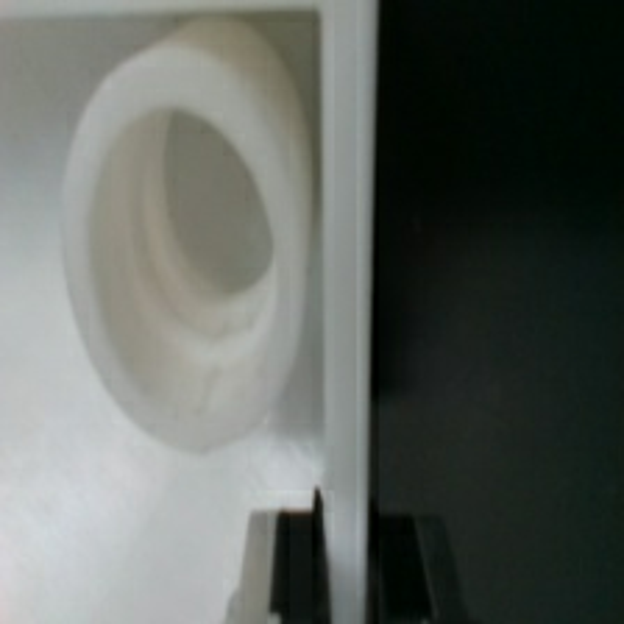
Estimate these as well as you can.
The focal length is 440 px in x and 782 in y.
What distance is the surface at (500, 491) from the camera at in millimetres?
Close to 111 millimeters.
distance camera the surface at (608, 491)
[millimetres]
Around 109 millimeters.
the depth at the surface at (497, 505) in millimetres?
Around 112 millimeters.
